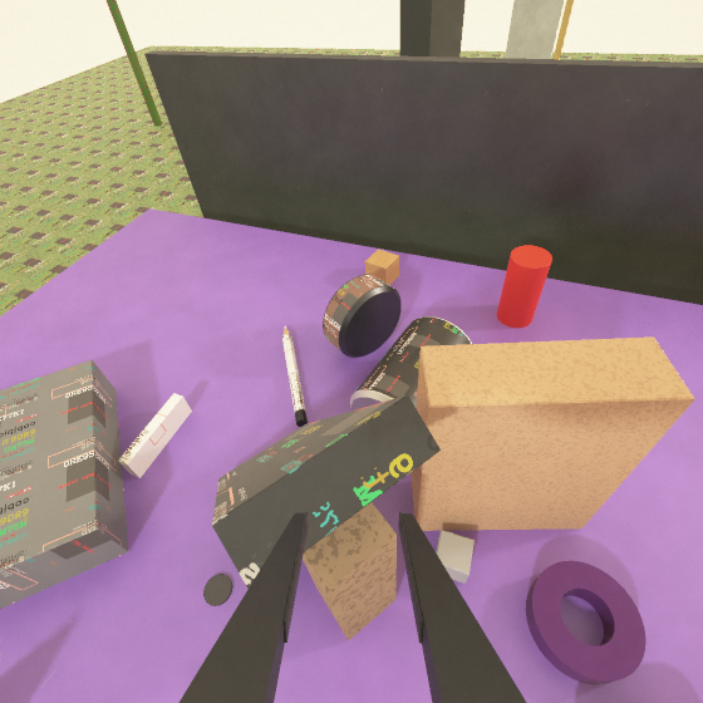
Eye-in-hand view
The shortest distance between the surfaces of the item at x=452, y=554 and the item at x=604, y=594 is 42mm.
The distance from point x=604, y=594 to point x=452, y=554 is 99mm.
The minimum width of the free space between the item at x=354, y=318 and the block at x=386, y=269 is 60mm.
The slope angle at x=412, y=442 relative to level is 36 deg.
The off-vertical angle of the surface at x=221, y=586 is 90 deg.
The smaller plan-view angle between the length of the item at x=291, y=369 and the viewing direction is 8 deg.
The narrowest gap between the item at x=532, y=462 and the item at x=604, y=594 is 28mm.
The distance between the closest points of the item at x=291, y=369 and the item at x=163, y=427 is 102mm.
